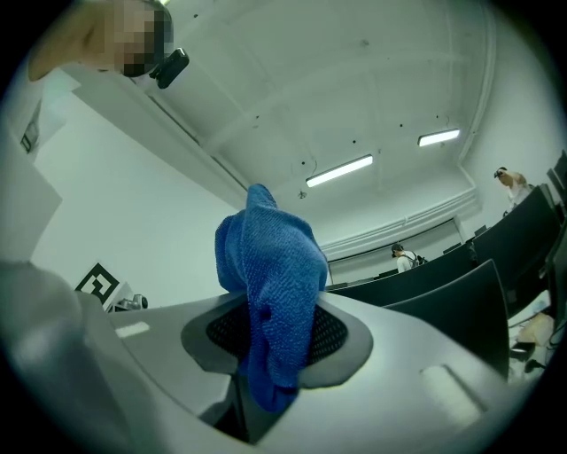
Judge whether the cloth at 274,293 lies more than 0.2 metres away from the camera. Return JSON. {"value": false}
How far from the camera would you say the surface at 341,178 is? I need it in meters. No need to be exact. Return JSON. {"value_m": 2.8}
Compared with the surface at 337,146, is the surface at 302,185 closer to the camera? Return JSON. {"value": false}
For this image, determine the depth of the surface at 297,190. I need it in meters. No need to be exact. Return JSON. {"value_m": 3.1}
